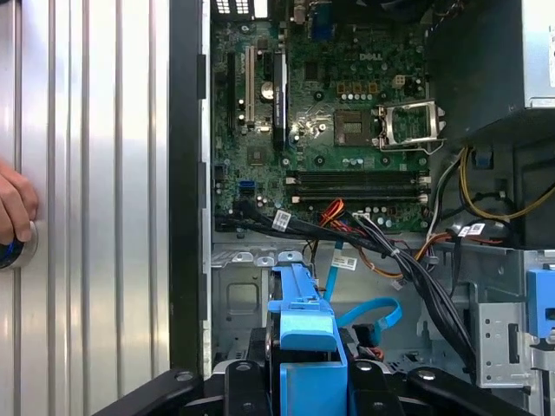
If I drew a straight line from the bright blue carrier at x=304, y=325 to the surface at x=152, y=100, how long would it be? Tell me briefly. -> Approximately 37.5 centimetres.
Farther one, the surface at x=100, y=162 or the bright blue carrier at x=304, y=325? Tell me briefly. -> The farther one is the surface at x=100, y=162.
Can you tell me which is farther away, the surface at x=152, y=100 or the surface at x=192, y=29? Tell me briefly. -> The surface at x=152, y=100 sits farther back.
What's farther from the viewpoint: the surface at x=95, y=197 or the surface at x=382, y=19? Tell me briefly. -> My answer is the surface at x=95, y=197.
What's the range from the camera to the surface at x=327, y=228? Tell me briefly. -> Estimated at 31.7 centimetres.
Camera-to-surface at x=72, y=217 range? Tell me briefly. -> It's 40.3 centimetres away.
